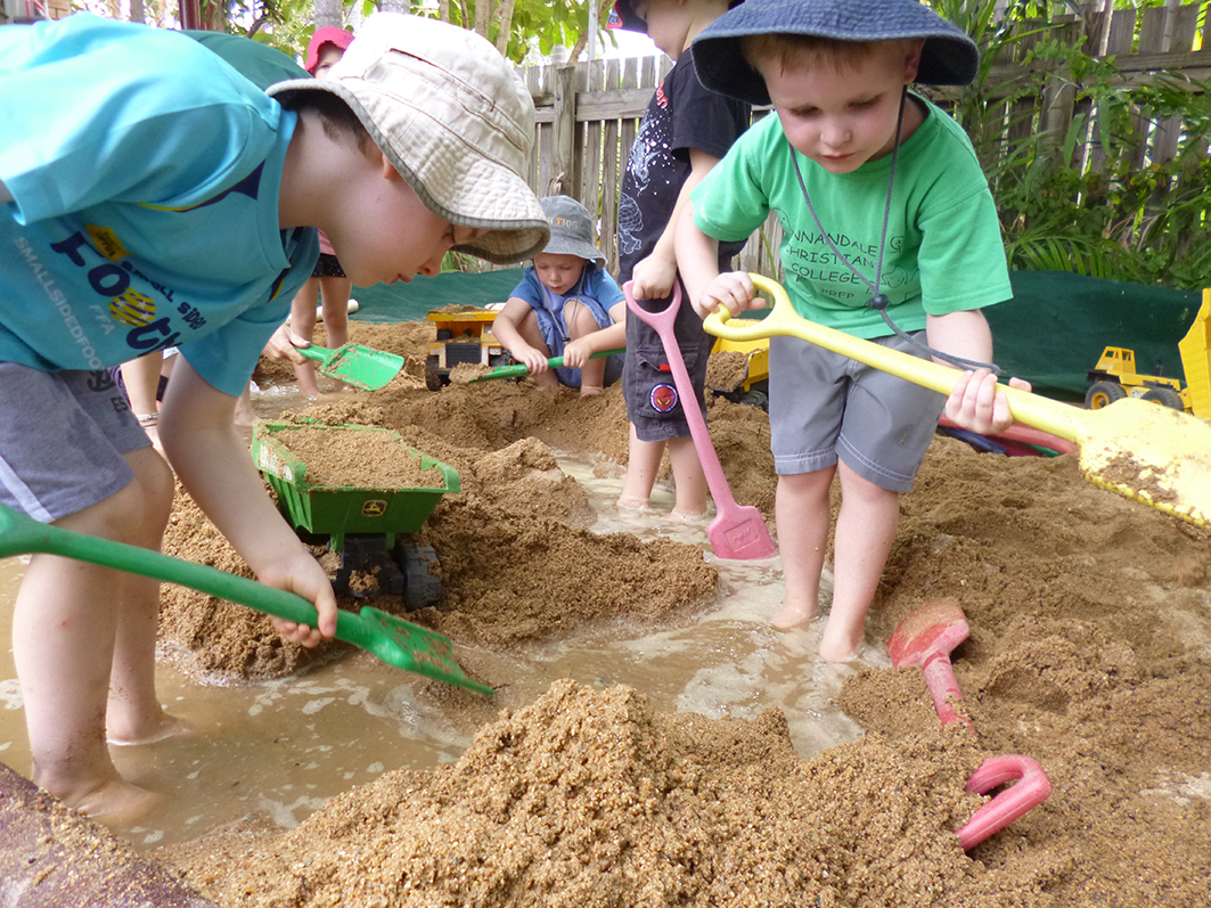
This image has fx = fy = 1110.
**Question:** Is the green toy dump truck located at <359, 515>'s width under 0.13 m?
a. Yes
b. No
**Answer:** b.

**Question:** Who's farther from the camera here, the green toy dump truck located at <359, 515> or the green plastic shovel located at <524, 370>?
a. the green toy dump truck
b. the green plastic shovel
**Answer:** b.

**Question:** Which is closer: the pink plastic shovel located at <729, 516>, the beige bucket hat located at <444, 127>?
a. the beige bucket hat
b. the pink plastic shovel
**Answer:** a.

